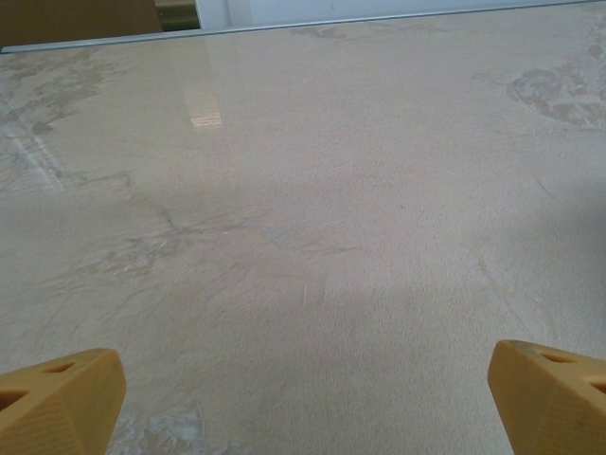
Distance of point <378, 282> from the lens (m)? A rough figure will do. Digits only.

0.18

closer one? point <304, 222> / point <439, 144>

point <304, 222>

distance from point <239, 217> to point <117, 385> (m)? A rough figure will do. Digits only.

0.13

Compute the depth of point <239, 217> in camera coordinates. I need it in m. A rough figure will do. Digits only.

0.22

